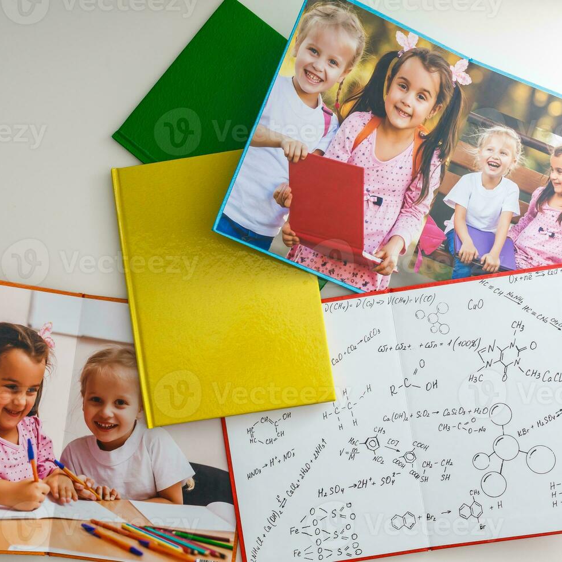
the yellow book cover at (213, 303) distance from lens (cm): 78.3
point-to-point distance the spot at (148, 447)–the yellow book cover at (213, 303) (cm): 17.5
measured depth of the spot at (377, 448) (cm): 79.2
